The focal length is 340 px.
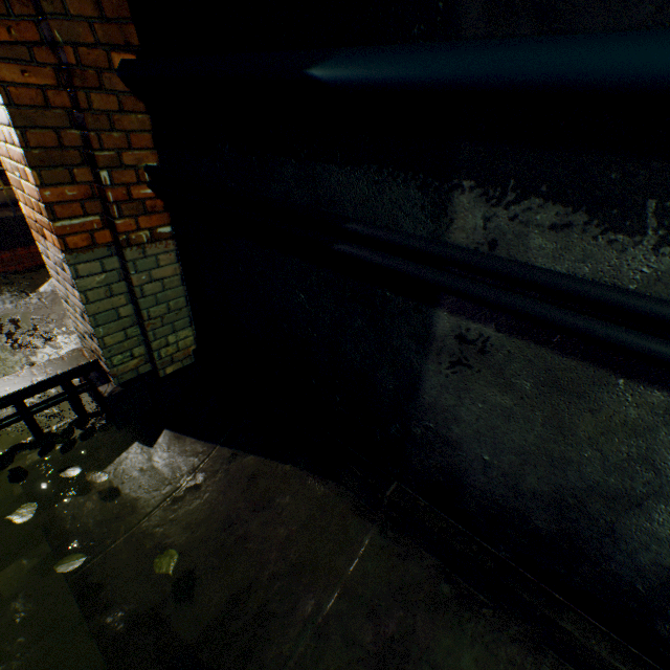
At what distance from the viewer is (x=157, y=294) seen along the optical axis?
2.49 m

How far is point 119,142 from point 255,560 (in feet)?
8.55

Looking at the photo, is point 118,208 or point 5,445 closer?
point 118,208

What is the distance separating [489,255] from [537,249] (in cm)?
15

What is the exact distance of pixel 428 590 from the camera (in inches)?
69.1

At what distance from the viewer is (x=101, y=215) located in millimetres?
2158

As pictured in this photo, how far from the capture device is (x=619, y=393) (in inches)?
41.6

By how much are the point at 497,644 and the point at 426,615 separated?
1.08ft

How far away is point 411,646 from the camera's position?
5.46 ft

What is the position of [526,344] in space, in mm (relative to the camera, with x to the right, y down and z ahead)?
(673, 35, 1181)

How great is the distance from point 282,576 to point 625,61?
2498 mm

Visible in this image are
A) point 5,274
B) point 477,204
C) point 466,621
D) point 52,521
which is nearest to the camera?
point 477,204

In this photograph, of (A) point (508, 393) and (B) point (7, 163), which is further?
(B) point (7, 163)

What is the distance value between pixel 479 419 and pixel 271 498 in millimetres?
1497

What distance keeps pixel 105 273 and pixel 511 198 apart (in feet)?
8.14

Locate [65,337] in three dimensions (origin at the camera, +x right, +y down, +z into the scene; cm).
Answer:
(-301, 3, 374)

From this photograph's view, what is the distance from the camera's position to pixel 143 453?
8.60 ft

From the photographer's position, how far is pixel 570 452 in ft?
4.06

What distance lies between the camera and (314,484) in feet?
7.21

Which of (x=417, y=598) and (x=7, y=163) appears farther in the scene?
(x=7, y=163)

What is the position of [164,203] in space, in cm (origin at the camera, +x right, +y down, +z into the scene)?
(-116, -89, 228)

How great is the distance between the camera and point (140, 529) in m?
2.20

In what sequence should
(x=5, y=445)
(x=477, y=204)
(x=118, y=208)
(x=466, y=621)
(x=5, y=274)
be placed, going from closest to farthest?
(x=477, y=204) < (x=466, y=621) < (x=118, y=208) < (x=5, y=445) < (x=5, y=274)
